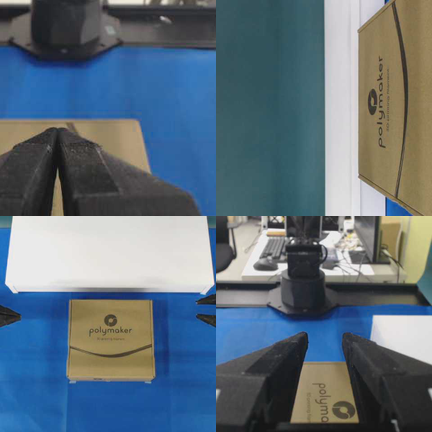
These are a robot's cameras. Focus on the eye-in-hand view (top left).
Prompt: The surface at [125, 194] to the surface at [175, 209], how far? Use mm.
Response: 12 millimeters.

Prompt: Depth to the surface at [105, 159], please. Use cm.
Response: 12.1 centimeters.

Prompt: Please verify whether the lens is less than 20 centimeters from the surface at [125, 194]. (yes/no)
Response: Yes.

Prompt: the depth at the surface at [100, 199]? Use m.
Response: 0.092 meters.

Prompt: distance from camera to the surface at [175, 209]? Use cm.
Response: 8.9 centimeters.

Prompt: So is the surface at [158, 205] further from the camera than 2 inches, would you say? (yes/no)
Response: Yes.

